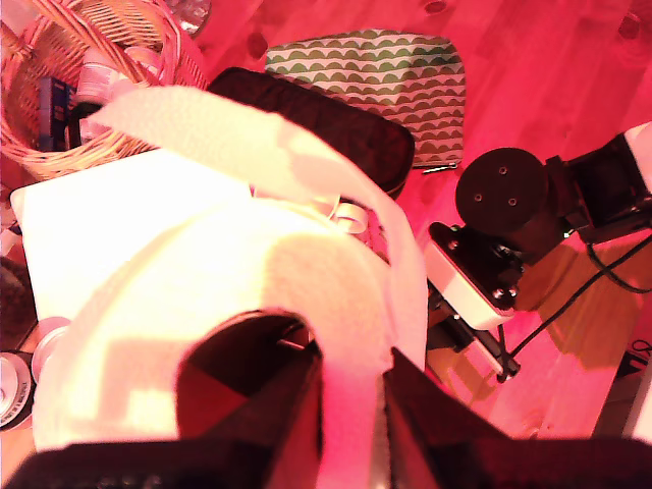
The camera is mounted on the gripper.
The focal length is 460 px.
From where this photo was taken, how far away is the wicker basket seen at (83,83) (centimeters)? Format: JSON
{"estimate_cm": 51.6}
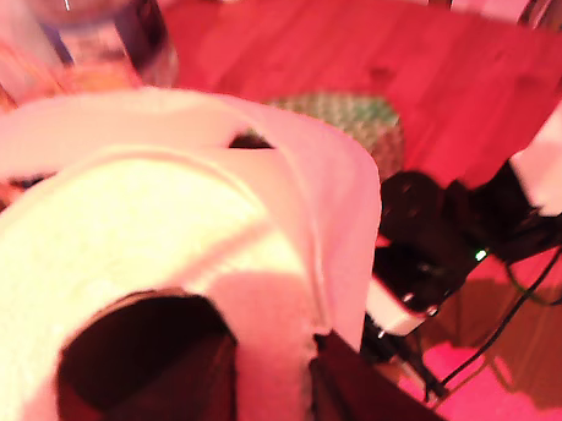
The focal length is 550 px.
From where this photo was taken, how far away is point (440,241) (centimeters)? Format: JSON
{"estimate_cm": 43.2}
